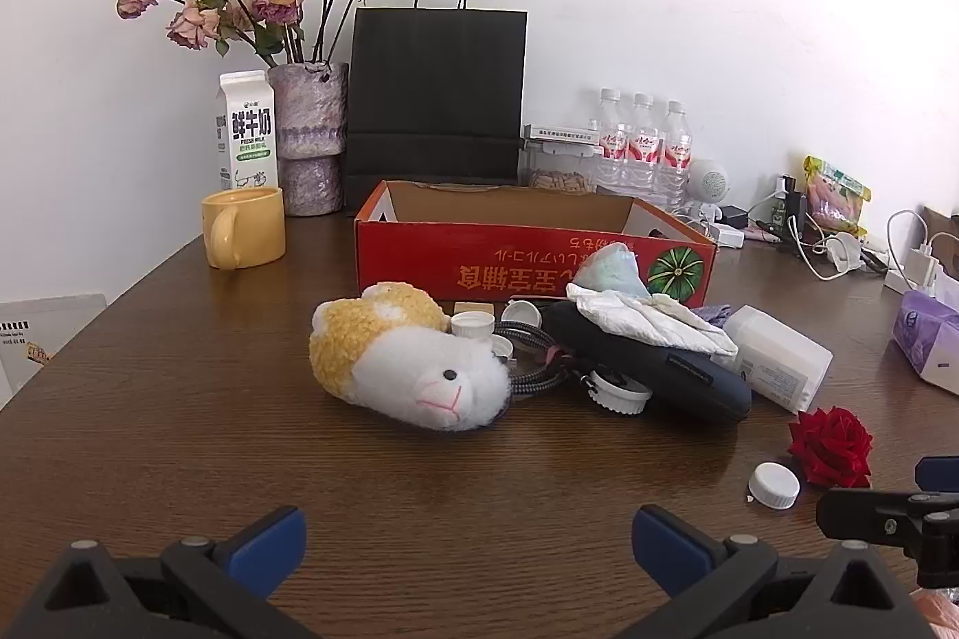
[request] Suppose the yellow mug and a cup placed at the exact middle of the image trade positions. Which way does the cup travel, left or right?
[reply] Left
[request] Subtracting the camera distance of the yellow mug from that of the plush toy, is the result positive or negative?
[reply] Negative
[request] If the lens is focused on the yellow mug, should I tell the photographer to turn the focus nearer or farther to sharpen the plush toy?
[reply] Nearer
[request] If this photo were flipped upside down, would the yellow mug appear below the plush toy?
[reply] Yes
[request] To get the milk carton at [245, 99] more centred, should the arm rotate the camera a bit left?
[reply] Yes
